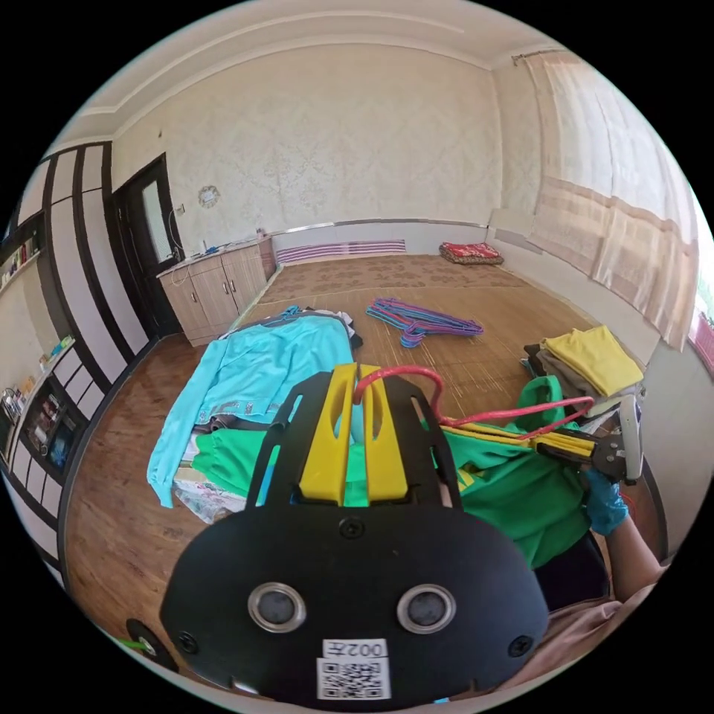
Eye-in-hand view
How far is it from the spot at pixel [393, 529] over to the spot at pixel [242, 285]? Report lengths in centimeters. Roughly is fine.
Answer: 226
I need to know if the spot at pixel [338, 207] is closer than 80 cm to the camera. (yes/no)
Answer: no
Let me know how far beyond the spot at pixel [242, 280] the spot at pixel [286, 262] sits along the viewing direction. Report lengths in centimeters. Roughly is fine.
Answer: 35
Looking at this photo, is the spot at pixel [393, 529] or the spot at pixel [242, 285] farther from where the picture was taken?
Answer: spot at pixel [242, 285]
